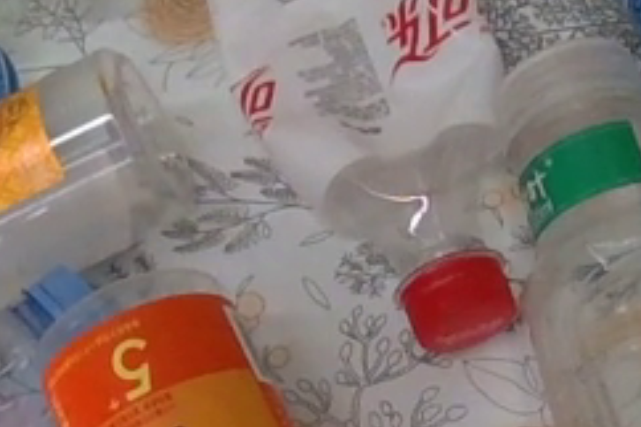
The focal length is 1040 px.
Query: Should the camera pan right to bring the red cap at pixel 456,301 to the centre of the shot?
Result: yes
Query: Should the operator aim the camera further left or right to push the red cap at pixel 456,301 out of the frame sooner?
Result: left
